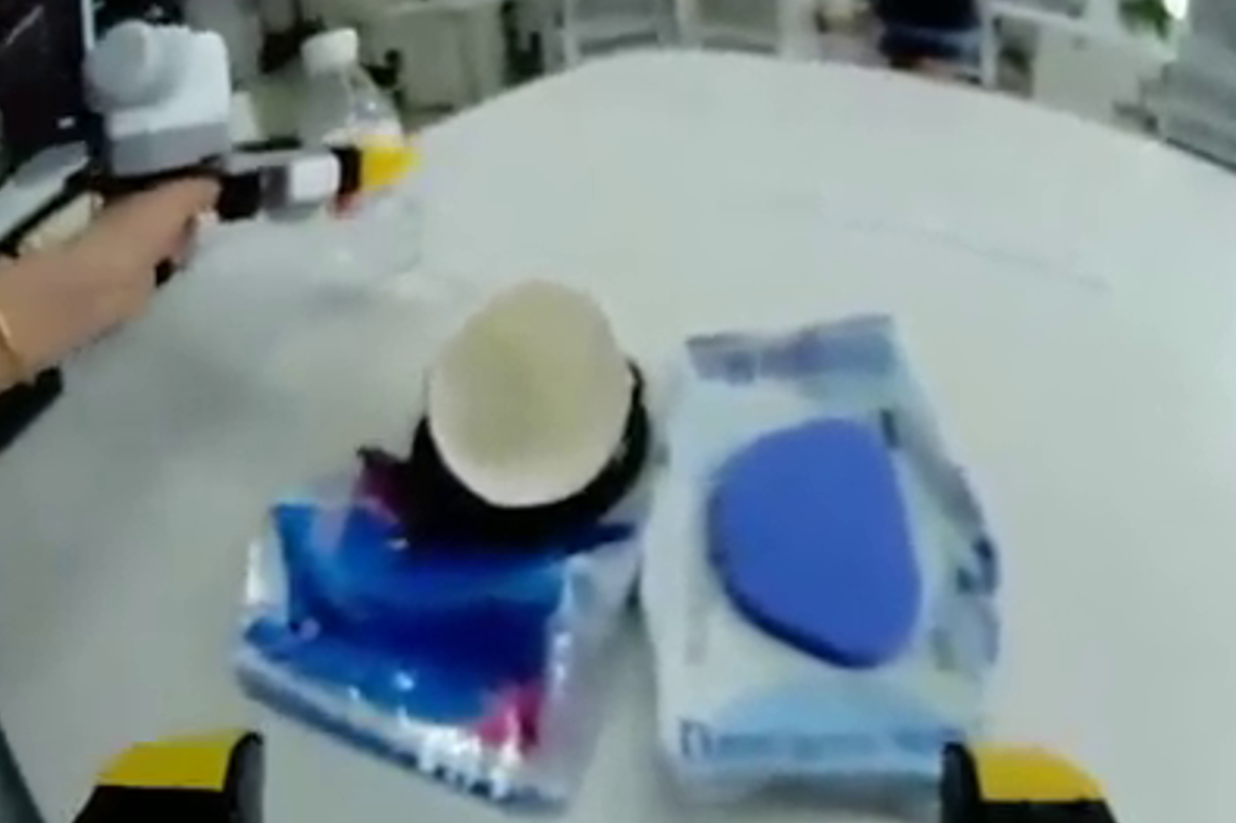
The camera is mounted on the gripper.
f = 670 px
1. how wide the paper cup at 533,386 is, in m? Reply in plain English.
The real-world width of the paper cup at 533,386 is close to 0.073m.
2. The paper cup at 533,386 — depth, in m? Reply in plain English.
The paper cup at 533,386 is at a depth of 0.223m.
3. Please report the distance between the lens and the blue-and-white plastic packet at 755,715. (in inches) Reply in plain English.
The distance from the camera to the blue-and-white plastic packet at 755,715 is 6.9in.
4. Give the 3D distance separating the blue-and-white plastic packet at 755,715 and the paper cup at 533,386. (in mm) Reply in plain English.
The 3D distance between the blue-and-white plastic packet at 755,715 and the paper cup at 533,386 comes to 127mm.
